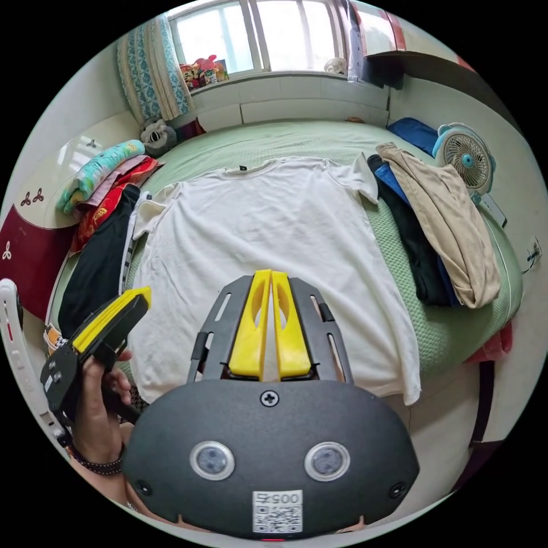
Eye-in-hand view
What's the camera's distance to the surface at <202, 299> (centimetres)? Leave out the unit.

23.3

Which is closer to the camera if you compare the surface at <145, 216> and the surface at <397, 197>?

surface at <397, 197>

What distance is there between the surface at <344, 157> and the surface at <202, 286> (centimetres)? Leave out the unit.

55.5

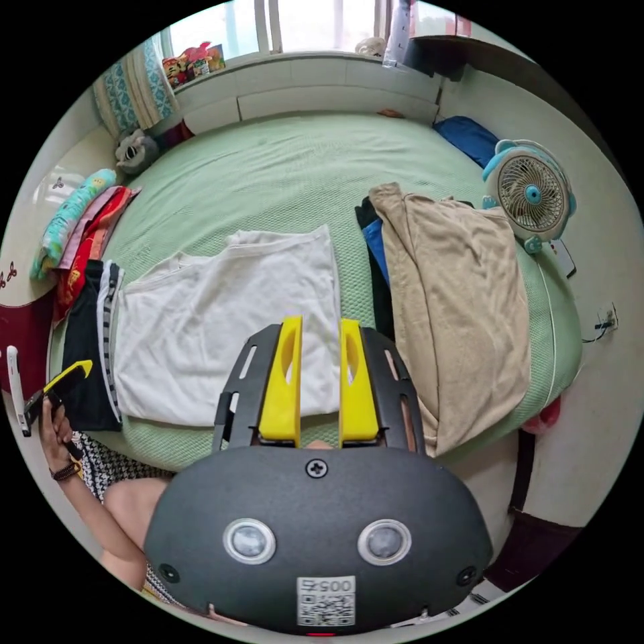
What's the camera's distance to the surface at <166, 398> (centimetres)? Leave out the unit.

24.6

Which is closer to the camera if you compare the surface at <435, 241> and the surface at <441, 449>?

surface at <441, 449>

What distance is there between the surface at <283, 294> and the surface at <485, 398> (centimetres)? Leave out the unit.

32.0

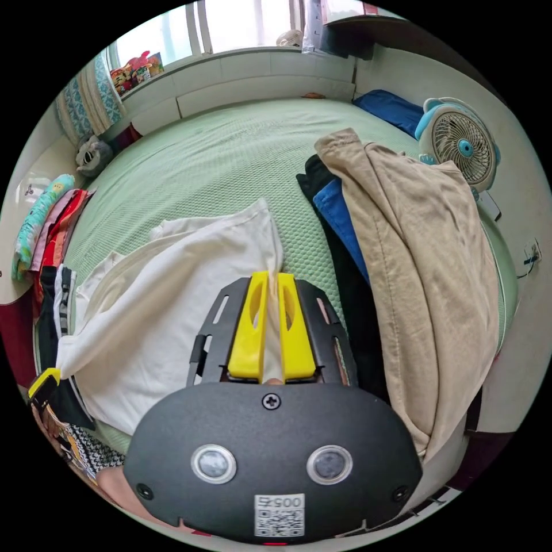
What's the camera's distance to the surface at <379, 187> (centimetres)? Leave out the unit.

10.7

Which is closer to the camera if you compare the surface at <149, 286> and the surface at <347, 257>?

surface at <347, 257>

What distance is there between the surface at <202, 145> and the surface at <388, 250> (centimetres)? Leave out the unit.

58.7

